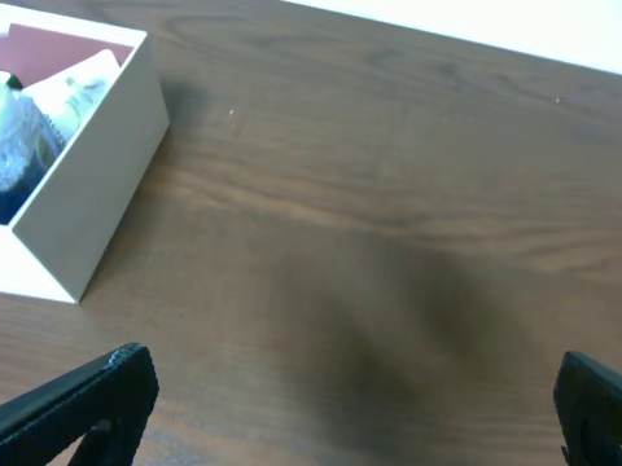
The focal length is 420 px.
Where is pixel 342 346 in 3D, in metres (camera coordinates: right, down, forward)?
(0.023, 0.080, 0.298)

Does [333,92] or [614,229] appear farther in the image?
[333,92]

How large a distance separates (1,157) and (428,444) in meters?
0.30

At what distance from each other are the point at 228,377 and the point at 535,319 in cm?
23.7

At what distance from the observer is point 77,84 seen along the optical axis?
0.34 meters

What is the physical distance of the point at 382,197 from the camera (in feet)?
1.24

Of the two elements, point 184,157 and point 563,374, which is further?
point 184,157

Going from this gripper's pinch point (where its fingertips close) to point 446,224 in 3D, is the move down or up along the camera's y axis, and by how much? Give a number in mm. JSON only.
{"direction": "up", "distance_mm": 42}

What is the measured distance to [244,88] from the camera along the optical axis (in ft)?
1.47

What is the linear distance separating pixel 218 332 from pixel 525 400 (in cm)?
22.1

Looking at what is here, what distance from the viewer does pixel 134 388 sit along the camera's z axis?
0.09 meters

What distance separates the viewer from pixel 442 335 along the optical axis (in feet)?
1.01

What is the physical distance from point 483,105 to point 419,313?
0.929 feet

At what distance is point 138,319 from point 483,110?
407mm

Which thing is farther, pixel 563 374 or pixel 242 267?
pixel 242 267

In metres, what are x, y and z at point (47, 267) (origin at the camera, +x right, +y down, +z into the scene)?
(-0.154, 0.020, 0.261)

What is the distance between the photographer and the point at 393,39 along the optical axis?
1.722 ft

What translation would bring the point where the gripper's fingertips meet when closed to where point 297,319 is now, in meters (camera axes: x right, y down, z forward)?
(-0.017, 0.028, 0.213)

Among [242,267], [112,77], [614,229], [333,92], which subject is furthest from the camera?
[333,92]

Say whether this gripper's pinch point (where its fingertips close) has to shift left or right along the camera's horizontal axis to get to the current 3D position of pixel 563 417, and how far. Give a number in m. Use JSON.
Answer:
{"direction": "right", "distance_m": 0.047}

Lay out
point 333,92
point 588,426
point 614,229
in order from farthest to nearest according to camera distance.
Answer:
point 333,92, point 614,229, point 588,426

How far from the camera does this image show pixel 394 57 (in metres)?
0.50

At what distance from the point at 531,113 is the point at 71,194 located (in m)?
0.46

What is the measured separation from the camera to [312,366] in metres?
0.29

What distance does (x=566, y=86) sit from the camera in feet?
1.66

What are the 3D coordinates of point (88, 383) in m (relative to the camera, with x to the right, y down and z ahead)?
(-0.040, 0.028, 0.080)

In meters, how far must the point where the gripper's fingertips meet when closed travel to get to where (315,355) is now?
0.20
